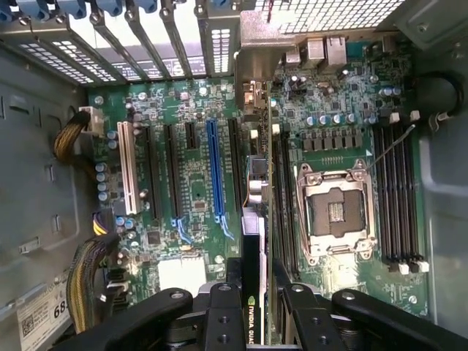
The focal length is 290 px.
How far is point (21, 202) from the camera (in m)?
0.18
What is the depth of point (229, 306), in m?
0.10
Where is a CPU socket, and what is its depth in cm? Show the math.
Position in the image: (333, 208)
Edges: (332, 171), (339, 253)
Apparent size = sqrt((339 - 332)^2 + (253 - 171)^2) = 82 px
Real size: about 8.2 cm
Depth = focal length * real size / apparent size = 290 * 8.2 / 82 = 29.0 cm
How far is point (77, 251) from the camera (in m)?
0.20
